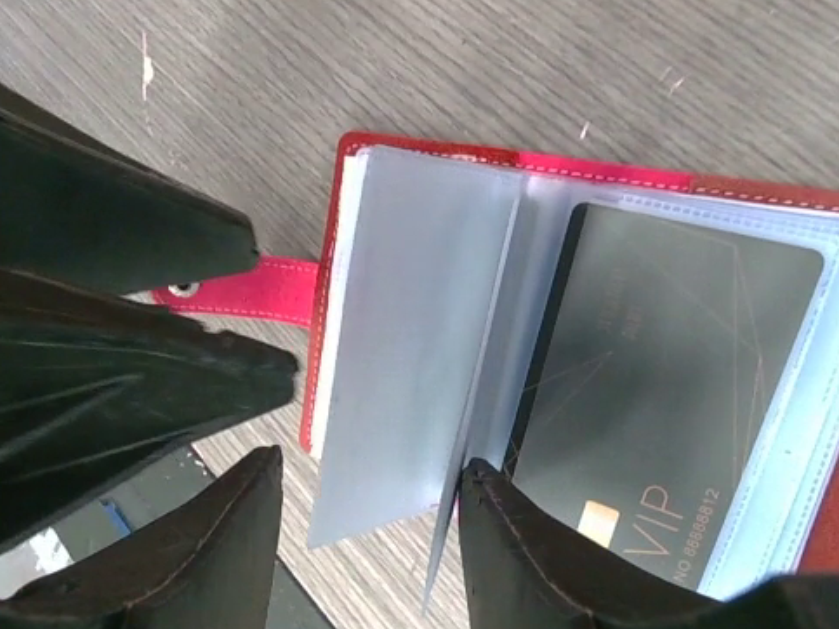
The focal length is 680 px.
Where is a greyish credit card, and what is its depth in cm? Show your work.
Pixel: (673, 322)
Endpoints: (536, 341), (762, 423)
Span in pixels = √((762 - 536)² + (423 - 341)²) = 240 px
Actual span ≈ 5.5 cm
Distance from the camera = focal length · actual span / span in pixels = 680 · 5.5 / 240 = 15.6 cm
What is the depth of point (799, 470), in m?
0.147
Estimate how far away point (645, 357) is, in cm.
16.3
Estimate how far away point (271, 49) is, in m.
0.217
